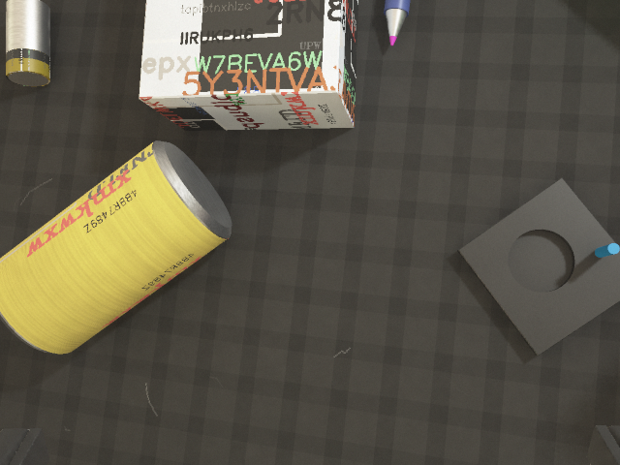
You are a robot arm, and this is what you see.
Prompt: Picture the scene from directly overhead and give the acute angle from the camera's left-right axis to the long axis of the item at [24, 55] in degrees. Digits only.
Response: 86

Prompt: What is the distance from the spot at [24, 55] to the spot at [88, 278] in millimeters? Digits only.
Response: 164

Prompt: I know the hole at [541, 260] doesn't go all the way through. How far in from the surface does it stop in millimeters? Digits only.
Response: 6

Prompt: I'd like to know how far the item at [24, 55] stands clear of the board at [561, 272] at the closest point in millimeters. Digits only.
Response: 279

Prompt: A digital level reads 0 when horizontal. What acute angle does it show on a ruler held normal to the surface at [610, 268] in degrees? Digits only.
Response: 90

